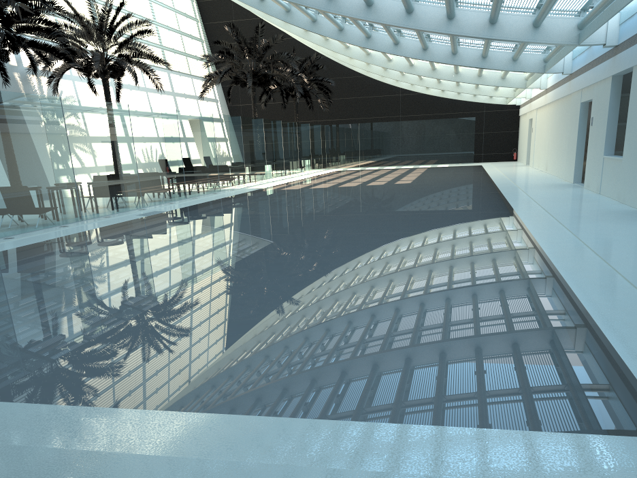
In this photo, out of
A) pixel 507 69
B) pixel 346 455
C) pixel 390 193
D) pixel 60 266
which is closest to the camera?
pixel 346 455

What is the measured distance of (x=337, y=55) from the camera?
3357 centimetres

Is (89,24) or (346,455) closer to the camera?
(346,455)

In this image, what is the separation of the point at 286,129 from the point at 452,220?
2065cm

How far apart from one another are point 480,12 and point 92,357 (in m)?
13.0

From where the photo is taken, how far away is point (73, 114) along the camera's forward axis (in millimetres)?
14234

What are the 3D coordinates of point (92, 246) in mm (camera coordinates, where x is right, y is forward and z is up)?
(-3869, 10371, -134)

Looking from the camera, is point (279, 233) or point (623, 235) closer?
point (623, 235)

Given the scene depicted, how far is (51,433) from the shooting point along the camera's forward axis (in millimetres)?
3113

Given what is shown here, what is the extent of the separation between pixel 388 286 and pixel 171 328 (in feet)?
7.79

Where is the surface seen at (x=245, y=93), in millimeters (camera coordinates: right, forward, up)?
(-4804, 41796, 9334)

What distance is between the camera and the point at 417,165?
3863 centimetres

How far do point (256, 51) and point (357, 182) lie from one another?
8.90 metres

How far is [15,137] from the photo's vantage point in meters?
12.3

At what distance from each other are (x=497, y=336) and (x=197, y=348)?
7.60 ft

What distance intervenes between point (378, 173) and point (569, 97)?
41.5 ft

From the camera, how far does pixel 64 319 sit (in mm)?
5608

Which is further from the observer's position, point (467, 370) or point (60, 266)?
point (60, 266)

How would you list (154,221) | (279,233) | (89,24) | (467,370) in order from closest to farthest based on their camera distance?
1. (467,370)
2. (279,233)
3. (154,221)
4. (89,24)

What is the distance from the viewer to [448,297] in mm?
5746

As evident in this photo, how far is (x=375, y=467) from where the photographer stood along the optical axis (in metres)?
2.58

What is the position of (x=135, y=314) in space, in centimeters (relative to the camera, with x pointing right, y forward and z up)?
(-175, 566, -71)

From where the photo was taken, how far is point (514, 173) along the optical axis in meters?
25.0
